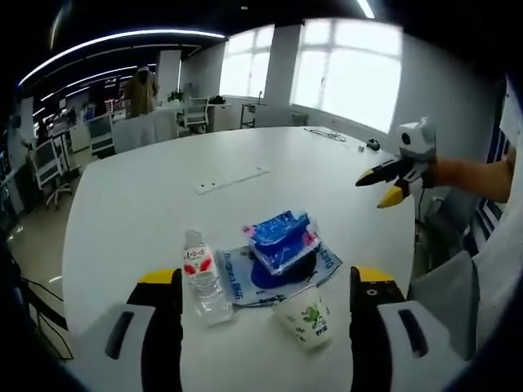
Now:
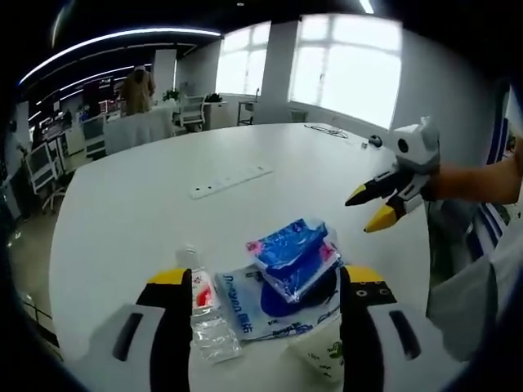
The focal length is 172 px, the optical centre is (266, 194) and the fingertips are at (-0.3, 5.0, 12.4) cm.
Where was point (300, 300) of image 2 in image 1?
[282, 274]
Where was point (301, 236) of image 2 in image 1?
[287, 224]
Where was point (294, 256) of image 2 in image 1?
[279, 238]
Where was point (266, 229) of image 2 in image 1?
[260, 218]
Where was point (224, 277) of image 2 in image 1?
[223, 253]
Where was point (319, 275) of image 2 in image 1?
[301, 256]
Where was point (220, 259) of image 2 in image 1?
[220, 240]
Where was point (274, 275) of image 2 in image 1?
[261, 250]
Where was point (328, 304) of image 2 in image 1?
[309, 282]
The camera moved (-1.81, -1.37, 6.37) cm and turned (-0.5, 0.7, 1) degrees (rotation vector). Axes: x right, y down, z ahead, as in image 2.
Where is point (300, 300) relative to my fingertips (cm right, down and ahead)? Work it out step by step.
Same point in image 1: (282, 274)
Lens distortion: too large to triangulate
Depth by eye ≈ 19.4 cm
Right of the camera ≈ 4.5 cm
Down from the camera ≈ 14.2 cm
From the fingertips = (right, down, depth) - fingertips = (4.5, 14.2, 19.4) - (-0.3, 5.0, 12.4) = (4.8, 9.2, 7.0) cm
Between the fingers? no
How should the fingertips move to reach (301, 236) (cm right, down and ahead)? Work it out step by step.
Same point in image 1: (287, 224)
Lens distortion: small
Corrected for the turn = (287, 224) rotated by (0.5, -0.7, -1) degrees = (285, 222)
Parallax in x = 285 - 301 = -16 px
Pixels from centre = 285 - 266 = 19 px
Depth = (focal length × move right - pixels from centre × move ahead) / parallax = (172 × (-1.81) - 19 × 6.37) / (-16) = (-311.32 - 121.03) / (-16) = -432.35 / (-16) = 27.0 cm
Right of the camera ≈ 5.6 cm
Down from the camera ≈ 6.9 cm
From the fingertips = (right, down, depth) - fingertips = (5.6, 6.9, 27.0) - (-0.3, 5.0, 12.4) = (5.9, 1.9, 14.6) cm
Between the fingers? no
